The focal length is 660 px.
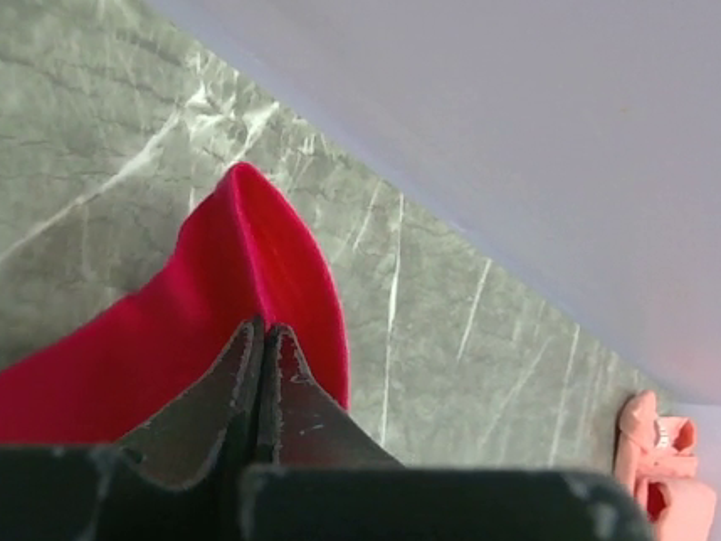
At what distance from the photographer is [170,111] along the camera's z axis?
0.19 metres

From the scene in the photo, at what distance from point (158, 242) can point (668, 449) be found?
2.056 feet

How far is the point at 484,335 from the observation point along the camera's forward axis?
0.36m

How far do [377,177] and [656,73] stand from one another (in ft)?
0.39

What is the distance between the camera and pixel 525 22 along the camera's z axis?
180mm

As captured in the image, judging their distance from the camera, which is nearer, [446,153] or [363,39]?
[363,39]

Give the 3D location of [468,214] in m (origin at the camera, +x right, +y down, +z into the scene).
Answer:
(0.052, -0.028, 0.327)

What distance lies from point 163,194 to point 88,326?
0.05 metres

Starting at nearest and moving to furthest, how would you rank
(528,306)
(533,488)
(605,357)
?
1. (533,488)
2. (528,306)
3. (605,357)

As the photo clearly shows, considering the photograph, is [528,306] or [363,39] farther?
[528,306]

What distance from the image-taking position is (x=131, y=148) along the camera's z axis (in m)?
0.18

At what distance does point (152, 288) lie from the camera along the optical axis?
18.4 centimetres

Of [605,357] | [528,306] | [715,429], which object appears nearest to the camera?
[528,306]

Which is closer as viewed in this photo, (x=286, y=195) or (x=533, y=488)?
(x=533, y=488)

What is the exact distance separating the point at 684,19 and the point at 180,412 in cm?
15.5

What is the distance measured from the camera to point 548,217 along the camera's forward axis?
1.033ft

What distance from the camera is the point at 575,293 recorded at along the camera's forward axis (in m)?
0.43

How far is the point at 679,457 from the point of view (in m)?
0.69

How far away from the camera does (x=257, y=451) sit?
0.08m

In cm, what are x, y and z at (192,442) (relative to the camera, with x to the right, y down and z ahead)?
(-2.1, 2.1, 7.9)

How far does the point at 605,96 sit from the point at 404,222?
11.0cm

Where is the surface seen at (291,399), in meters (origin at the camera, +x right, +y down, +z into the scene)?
(-0.010, 0.019, 0.098)

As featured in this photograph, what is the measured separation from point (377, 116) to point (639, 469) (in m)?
0.43
